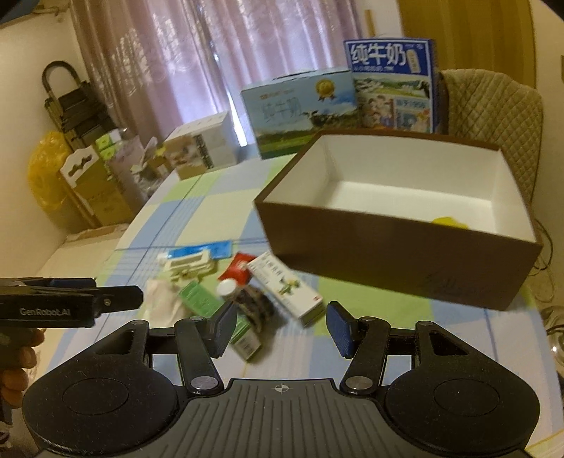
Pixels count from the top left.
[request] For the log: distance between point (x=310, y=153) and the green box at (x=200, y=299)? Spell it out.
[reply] thirty centimetres
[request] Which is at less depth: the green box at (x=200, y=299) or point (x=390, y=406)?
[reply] point (x=390, y=406)
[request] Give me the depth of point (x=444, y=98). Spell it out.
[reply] fifty-three centimetres
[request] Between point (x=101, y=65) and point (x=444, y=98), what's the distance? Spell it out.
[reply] two hundred twelve centimetres
